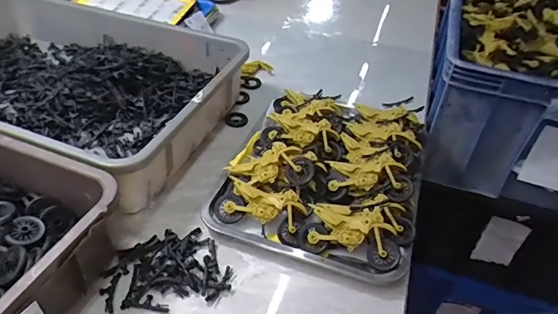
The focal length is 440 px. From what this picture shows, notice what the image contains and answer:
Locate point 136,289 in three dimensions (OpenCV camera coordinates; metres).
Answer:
(-0.155, 0.144, 0.479)

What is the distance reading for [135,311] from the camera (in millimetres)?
463

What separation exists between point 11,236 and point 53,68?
39.0 cm

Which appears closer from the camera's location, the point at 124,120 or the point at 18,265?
the point at 18,265

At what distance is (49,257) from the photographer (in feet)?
1.277

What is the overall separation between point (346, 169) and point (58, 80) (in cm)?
48.1

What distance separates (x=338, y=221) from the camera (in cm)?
52.9

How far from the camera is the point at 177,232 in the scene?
554 millimetres

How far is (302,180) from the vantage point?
22.20 inches

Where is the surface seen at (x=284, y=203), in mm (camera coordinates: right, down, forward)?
(6, 58, 547)

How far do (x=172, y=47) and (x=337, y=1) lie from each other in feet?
2.892

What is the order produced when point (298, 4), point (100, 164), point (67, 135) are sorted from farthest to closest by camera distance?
point (298, 4), point (67, 135), point (100, 164)

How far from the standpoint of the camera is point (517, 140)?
0.703 meters

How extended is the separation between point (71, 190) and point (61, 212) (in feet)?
0.134

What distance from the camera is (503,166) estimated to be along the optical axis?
738mm

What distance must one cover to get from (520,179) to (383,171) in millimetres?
306

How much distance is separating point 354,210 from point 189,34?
424 millimetres

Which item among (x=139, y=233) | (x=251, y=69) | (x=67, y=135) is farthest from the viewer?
(x=251, y=69)

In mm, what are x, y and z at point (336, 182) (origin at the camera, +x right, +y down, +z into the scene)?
(76, 33, 581)

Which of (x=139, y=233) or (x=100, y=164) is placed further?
(x=139, y=233)

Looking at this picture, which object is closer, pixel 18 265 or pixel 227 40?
pixel 18 265

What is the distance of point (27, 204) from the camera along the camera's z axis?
510mm

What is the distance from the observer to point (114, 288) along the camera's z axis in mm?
479
